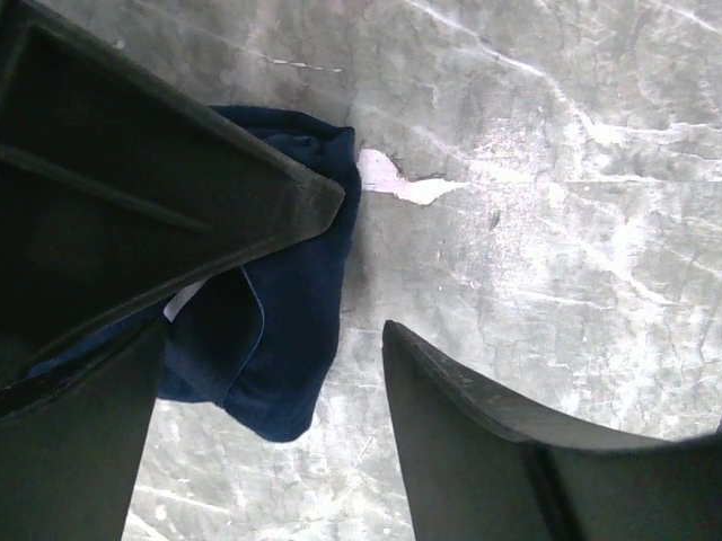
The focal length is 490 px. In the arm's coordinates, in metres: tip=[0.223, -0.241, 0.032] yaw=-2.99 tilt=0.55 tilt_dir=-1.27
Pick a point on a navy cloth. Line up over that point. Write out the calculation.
Navy cloth: at (255, 329)
Where the gripper would land: (272, 330)
Gap right in the image: about -0.004 m
Gap up in the image: about 0.004 m
Image right, in the arm's axes = (cos(yaw), sin(yaw)) = (cos(-2.99), sin(-2.99)) = (-0.989, -0.151)
Image up, in the arm's axes = (-sin(yaw), cos(yaw)) = (0.151, -0.989)
Move = gap right * image right + gap up * image up = -0.004 * (-0.989, -0.151) + 0.004 * (0.151, -0.989) = (0.005, -0.003) m
New position = tip + move = (0.223, -0.241) + (0.005, -0.003) = (0.228, -0.244) m
Length of the move = sqrt(0.005^2 + (-0.003)^2) = 0.006 m
Lined up already (within 0.02 m)? 0.006 < 0.02, so yes
